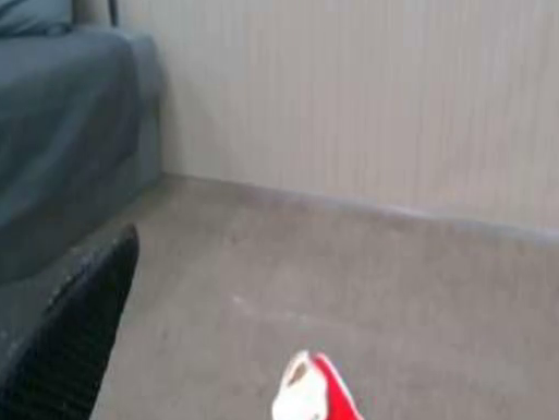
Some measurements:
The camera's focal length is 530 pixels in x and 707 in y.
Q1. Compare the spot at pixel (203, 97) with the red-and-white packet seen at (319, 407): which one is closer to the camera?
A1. It's the red-and-white packet seen at (319, 407).

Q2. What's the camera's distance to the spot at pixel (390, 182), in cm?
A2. Somewhere near 128.1 cm.

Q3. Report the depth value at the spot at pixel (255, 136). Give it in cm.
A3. 138.3 cm, roughly.

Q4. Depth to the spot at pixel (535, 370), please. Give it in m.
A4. Roughly 0.799 m.

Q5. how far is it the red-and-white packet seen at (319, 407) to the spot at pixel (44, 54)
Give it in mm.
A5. My estimate is 789 mm.

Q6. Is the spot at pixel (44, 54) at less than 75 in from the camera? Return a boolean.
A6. True

